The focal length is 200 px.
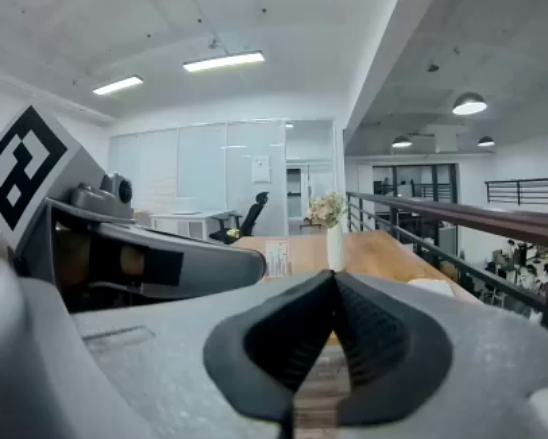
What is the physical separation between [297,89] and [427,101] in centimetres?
341.9

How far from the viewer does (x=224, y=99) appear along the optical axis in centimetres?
363.3

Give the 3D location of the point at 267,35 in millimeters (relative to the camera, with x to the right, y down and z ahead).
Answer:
(-278, -2823, 2459)

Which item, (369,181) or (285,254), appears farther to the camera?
(369,181)

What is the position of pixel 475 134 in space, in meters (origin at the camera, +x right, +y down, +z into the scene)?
(5.755, -2.228, 3.661)

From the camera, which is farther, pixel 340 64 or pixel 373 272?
pixel 340 64

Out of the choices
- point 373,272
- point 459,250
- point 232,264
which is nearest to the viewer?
point 232,264

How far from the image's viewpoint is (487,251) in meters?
4.061

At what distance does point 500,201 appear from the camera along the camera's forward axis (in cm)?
378.7

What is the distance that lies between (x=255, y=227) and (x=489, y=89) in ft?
19.815

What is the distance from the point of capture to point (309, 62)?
2960mm

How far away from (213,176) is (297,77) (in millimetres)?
2443

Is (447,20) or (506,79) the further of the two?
(506,79)

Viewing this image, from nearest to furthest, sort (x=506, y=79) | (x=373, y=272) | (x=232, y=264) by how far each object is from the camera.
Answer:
(x=232, y=264)
(x=373, y=272)
(x=506, y=79)

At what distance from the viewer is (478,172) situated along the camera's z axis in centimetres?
409.9

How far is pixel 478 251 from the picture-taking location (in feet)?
14.296

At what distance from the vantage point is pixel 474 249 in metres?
4.486

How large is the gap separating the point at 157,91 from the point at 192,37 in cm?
181.3

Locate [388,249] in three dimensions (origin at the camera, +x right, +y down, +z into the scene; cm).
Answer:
(56.3, 17.3, 93.8)

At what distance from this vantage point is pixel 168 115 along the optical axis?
3.926 metres

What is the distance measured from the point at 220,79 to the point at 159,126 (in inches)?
65.05

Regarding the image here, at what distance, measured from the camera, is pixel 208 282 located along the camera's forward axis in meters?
0.138

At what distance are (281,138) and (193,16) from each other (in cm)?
247.3
